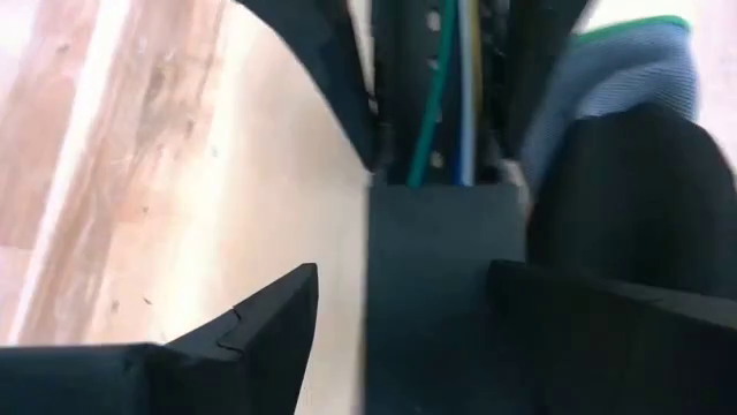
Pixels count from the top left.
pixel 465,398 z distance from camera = 10.4 cm
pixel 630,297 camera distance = 6.2 cm
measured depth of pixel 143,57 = 21.5 cm
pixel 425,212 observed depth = 12.0 cm
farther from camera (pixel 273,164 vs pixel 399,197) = pixel 273,164
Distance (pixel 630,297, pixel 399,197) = 7.1 cm
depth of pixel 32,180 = 20.6 cm
